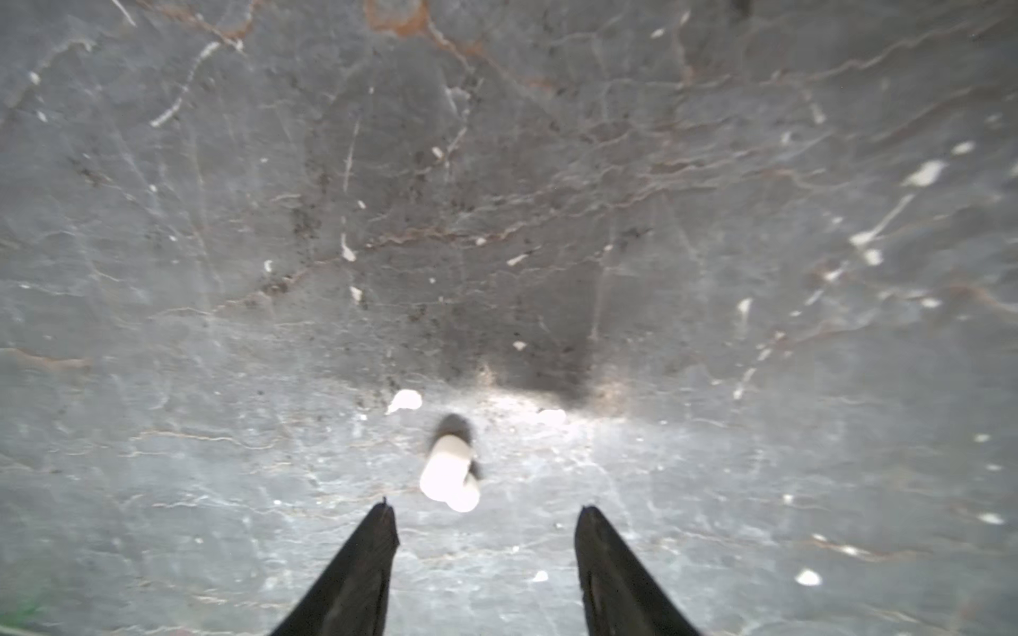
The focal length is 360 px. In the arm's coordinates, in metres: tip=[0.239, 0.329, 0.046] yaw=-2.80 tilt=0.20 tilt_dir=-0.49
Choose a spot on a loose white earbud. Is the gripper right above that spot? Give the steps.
Loose white earbud: pixel (448, 473)
Where the gripper would land: (496, 436)
Offset right in the picture: about -0.016 m
Offset up in the picture: about -0.009 m
Picture right, in the arm's axes = (cos(yaw), sin(yaw)) = (cos(-2.80), sin(-2.80)) = (-0.942, -0.335)
Picture up, in the arm's axes = (-sin(yaw), cos(yaw)) = (0.335, -0.942)
Move = offset right * picture right + offset up * picture up = -0.016 * (-0.942, -0.335) + (-0.009) * (0.335, -0.942) = (0.012, 0.014) m
New position = tip + move = (0.239, 0.329) + (0.012, 0.014) = (0.251, 0.343) m
Distance to move = sqrt(0.012^2 + 0.014^2) = 0.018 m
Lined up (within 0.02 m)? 0.018 < 0.02, so yes
